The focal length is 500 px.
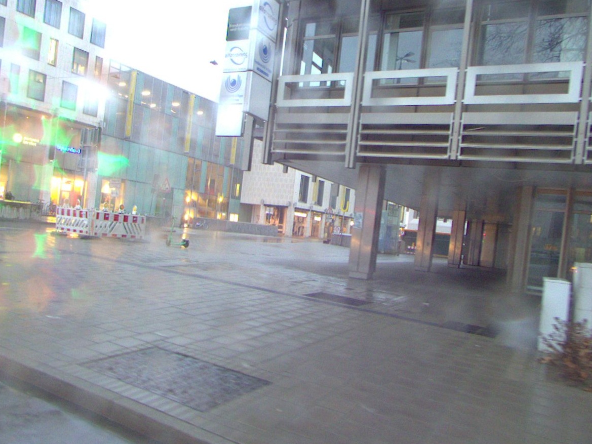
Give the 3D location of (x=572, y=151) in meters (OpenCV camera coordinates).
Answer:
(6.21, -1.52, 11.40)

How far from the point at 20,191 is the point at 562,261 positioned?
49.9 m

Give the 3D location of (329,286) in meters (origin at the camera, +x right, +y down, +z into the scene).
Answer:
(0.81, 1.51, 12.10)

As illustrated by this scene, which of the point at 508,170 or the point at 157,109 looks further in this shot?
the point at 157,109

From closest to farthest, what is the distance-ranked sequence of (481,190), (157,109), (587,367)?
(587,367) → (481,190) → (157,109)

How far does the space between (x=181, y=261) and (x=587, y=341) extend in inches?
400

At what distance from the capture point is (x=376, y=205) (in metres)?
13.9

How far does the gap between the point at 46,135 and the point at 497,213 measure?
136 feet

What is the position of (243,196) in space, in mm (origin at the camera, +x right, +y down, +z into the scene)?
(-8365, -3828, 79567)

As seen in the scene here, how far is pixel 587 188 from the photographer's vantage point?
546 inches

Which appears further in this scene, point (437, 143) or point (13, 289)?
point (437, 143)

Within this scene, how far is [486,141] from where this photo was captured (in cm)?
1223

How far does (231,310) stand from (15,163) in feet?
164

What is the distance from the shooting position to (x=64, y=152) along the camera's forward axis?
5326 centimetres

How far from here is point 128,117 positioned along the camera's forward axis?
2351 inches

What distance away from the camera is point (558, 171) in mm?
11584

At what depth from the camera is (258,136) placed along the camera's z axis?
1605 centimetres

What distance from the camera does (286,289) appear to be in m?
10.7

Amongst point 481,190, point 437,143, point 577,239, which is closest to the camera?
point 437,143

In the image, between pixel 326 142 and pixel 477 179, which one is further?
pixel 477 179

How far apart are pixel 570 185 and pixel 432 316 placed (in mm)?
7593

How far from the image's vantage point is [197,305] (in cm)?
756

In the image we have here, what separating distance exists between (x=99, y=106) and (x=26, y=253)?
44800 millimetres
